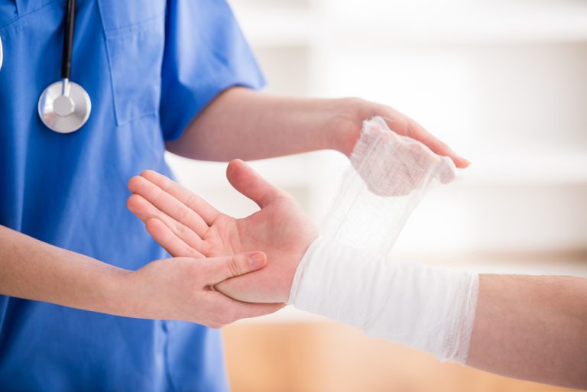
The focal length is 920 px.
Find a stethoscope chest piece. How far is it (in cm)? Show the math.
Position in the image: (64, 106)
Edge pixels: (46, 124), (82, 87)
Size in the image = sqrt((82 - 46)^2 + (124 - 87)^2) = 52 px
Physical size: about 4.5 cm
Depth = focal length * physical size / size in the image = 920 * 4.5 / 52 = 79.6 cm
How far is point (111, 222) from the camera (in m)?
0.839
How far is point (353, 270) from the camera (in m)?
0.794
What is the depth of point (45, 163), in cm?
80.6
